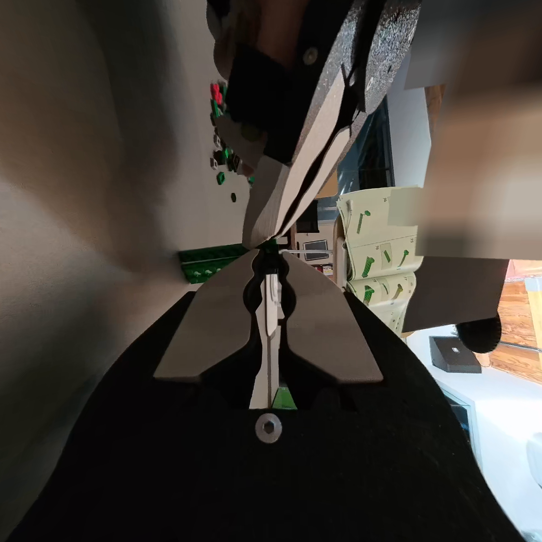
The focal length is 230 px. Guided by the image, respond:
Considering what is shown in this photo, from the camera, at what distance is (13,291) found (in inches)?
2.50

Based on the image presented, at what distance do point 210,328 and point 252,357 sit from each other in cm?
1.8

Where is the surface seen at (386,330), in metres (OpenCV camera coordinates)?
(0.039, 0.020, 0.078)

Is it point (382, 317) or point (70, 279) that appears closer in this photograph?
point (70, 279)

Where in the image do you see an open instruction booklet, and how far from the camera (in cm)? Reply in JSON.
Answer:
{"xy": [378, 257], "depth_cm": 46.7}

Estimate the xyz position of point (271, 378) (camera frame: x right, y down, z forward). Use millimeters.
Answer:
(2, 242, 512)

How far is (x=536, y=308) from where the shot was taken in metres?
2.322

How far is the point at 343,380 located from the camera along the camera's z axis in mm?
62

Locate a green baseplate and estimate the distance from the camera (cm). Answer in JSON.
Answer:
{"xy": [211, 264], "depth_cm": 14.7}

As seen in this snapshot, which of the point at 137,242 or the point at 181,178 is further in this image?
the point at 181,178

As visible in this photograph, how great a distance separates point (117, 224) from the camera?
10.0 cm

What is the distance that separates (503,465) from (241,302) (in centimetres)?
346.5

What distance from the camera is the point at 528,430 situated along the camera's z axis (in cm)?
212.2

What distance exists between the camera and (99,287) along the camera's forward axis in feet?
0.296

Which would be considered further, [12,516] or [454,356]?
[454,356]

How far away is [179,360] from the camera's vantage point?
2.65 inches

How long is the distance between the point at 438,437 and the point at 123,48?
0.187 meters

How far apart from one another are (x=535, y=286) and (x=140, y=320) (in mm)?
3553

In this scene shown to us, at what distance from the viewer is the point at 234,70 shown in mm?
96
